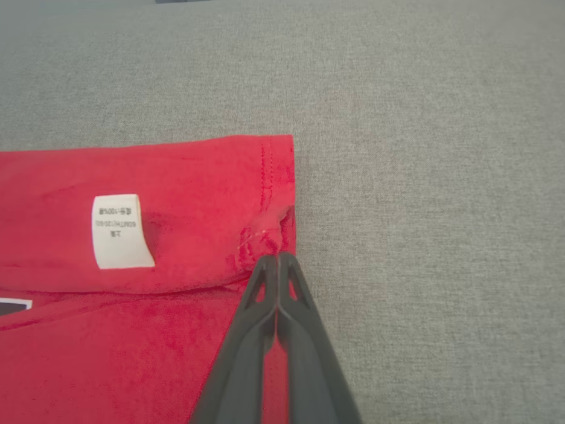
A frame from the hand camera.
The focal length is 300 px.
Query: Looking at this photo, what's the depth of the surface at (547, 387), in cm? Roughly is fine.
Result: around 13 cm
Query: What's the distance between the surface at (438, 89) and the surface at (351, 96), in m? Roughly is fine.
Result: around 0.06 m
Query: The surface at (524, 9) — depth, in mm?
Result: around 261 mm
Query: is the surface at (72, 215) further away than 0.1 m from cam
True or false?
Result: true
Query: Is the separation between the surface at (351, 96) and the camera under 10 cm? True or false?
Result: false
